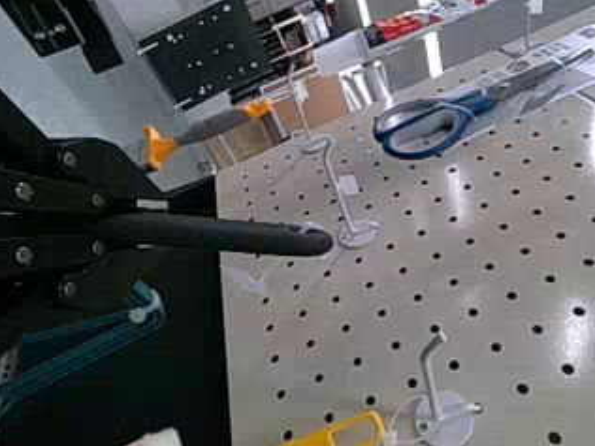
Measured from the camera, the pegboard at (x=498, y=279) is 28.0 cm away.
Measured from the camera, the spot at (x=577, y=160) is 32.7 cm away.
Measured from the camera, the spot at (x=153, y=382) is 35.4 cm away.
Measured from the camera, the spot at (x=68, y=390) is 38.5 cm away.
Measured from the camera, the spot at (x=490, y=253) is 29.8 cm away.
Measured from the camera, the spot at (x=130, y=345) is 39.7 cm away.
